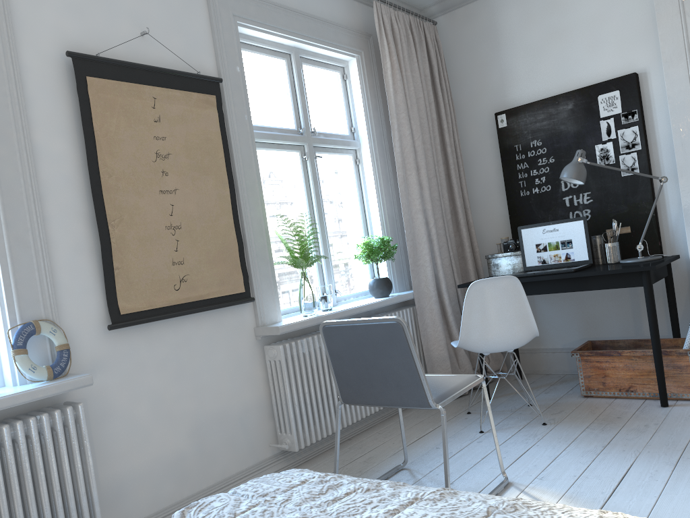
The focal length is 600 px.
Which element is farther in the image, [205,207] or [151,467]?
[205,207]

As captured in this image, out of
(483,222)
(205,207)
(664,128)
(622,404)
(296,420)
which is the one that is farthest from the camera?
(483,222)

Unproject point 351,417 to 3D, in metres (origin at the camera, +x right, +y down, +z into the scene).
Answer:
(0.04, 0.84, 3.38)

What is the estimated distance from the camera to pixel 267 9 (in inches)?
132

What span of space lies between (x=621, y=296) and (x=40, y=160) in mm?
3476

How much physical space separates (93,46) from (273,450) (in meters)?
2.07

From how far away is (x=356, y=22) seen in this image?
159 inches

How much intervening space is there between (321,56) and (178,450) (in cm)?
253

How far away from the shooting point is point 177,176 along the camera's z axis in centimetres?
275

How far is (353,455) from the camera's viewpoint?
3.15 meters

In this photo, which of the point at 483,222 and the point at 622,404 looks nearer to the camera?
the point at 622,404

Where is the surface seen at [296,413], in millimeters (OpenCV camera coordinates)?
(-245, 729, 3033)

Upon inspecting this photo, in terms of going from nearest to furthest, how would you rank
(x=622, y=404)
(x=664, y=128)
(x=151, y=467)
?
(x=151, y=467) < (x=622, y=404) < (x=664, y=128)

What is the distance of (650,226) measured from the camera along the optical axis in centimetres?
374

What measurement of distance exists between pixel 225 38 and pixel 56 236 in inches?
55.1

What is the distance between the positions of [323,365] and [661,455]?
5.38ft

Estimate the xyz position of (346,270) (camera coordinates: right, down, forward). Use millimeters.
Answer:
(7, 5, 3871)

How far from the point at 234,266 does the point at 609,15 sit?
9.45 ft

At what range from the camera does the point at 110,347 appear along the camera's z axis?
246cm

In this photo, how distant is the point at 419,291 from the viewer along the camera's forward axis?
392 centimetres

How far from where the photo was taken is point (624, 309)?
395 centimetres

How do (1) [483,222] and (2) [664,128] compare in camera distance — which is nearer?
(2) [664,128]

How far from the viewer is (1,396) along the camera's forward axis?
1959mm
